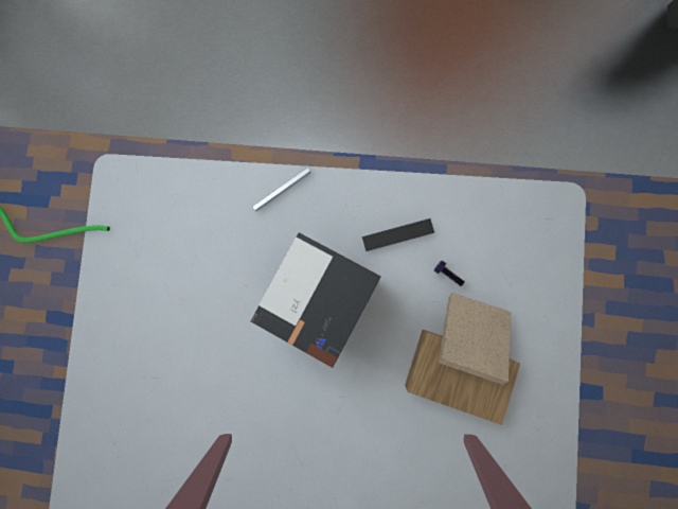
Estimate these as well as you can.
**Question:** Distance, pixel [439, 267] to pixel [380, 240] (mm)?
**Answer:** 70

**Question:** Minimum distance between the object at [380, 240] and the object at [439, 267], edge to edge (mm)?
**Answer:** 32

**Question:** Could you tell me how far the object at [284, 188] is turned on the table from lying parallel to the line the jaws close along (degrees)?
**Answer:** 35

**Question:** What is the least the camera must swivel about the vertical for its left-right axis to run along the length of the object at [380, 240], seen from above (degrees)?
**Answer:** 15

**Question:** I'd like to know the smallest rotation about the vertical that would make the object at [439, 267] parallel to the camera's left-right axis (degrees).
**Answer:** 38

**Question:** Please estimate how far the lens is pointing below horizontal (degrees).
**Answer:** 84

